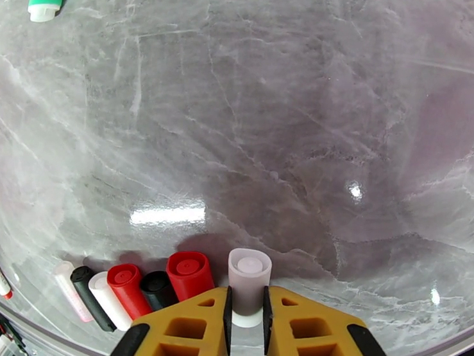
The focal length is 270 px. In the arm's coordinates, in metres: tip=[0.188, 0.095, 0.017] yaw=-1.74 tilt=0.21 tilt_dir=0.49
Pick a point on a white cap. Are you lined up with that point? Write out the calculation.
White cap: at (249, 270)
Where the gripper would land: (253, 297)
Gap right in the image ~ -0.001 m
Gap up in the image ~ 0.014 m
Image right, in the arm's axes = (cos(yaw), sin(yaw)) = (cos(-1.74), sin(-1.74)) = (-0.168, -0.986)
Image up, in the arm's axes = (-sin(yaw), cos(yaw)) = (0.986, -0.168)
Move = gap right * image right + gap up * image up = -0.001 * (-0.168, -0.986) + 0.014 * (0.986, -0.168) = (0.014, -0.001) m
Goal = tip + move = (0.188, 0.095) + (0.014, -0.001) = (0.202, 0.094) m
Length of the move = sqrt(0.014**2 + (-0.001)**2) = 0.014 m
Lined up (within 0.02 m)? 0.014 < 0.02, so yes
